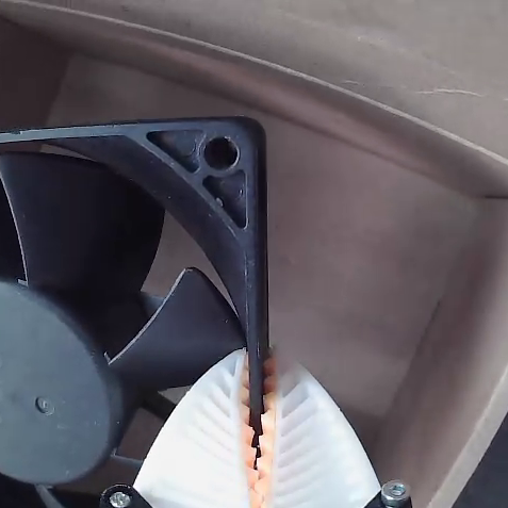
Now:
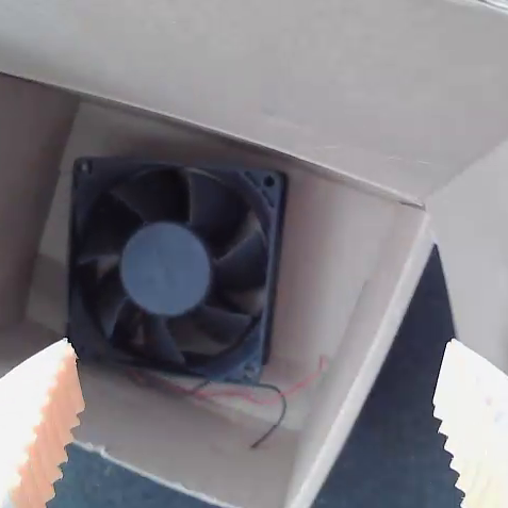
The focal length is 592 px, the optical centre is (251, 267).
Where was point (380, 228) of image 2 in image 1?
[460, 230]
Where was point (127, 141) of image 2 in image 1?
[127, 108]
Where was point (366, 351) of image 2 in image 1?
[470, 411]
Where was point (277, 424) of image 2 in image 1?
hidden
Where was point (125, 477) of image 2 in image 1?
out of view
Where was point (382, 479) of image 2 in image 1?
out of view
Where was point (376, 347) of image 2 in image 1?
[487, 406]
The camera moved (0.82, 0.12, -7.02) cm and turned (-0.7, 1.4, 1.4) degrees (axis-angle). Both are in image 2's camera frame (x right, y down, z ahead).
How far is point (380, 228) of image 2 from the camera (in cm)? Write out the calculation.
In image 1: (460, 230)
Lens distortion: too large to triangulate
Depth ≈ 26.3 cm
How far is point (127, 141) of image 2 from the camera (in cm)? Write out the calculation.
In image 1: (127, 108)
Lens distortion: too large to triangulate
Depth ≈ 27.6 cm
